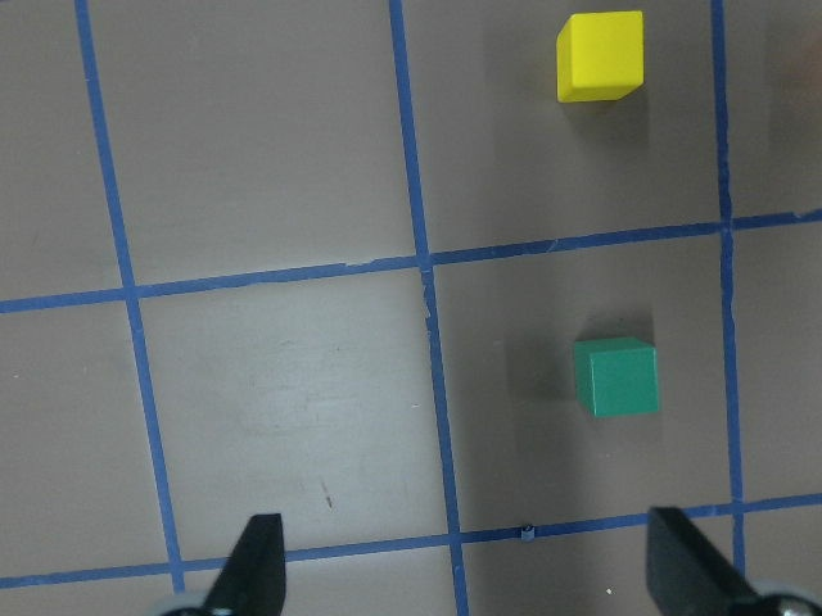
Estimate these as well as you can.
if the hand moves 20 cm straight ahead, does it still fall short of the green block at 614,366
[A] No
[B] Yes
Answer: [B]
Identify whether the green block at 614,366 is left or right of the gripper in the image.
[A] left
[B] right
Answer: [B]
